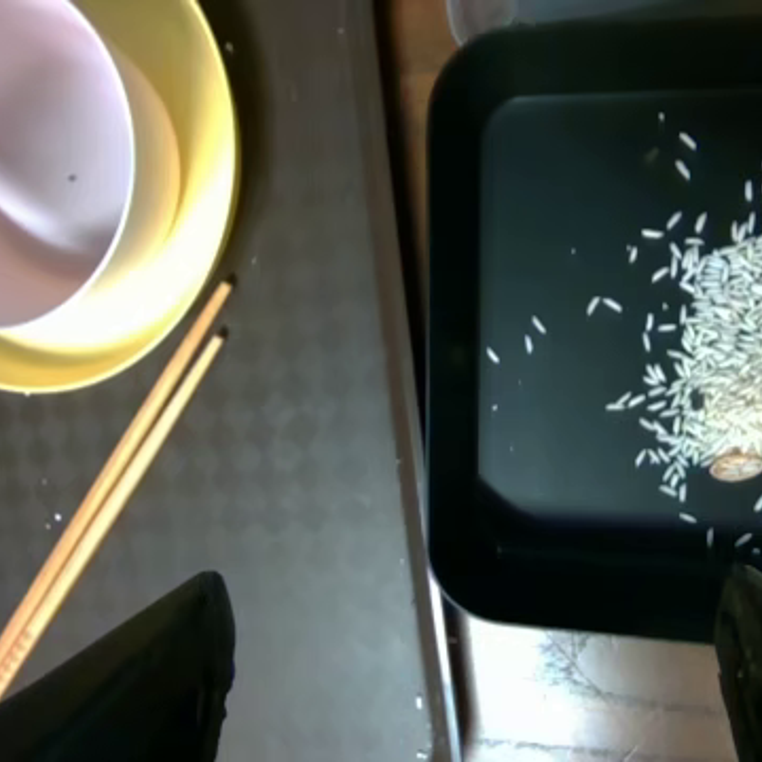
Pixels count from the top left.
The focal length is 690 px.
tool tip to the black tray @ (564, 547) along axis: 0.138 meters
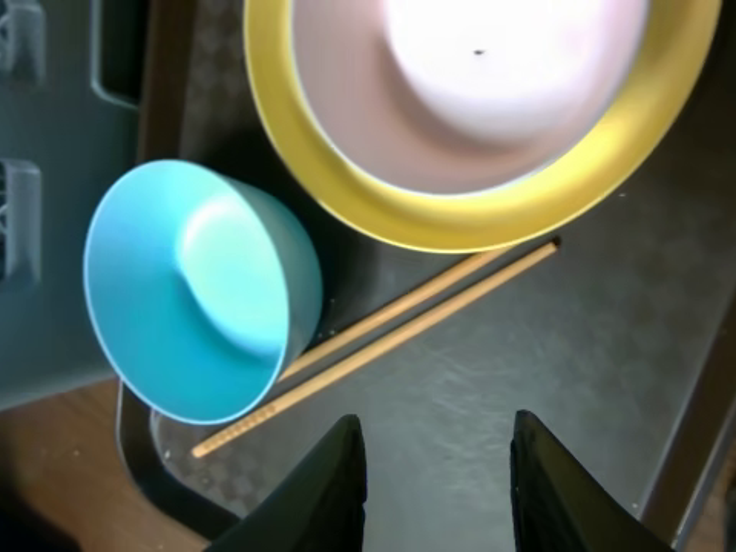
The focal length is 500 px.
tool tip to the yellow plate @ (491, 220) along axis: 0.123 meters
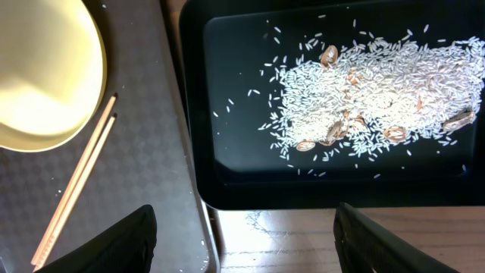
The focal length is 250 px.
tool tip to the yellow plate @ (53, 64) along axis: 0.189 meters
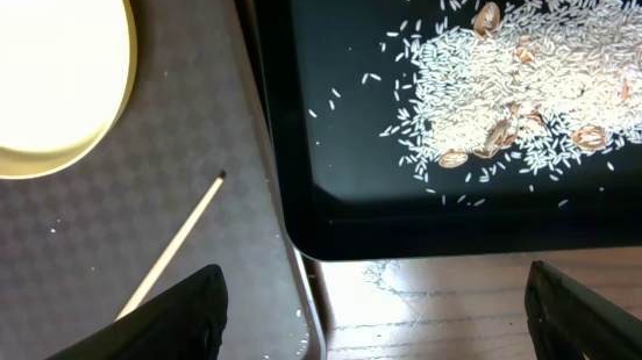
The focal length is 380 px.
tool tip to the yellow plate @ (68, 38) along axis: 0.181 meters
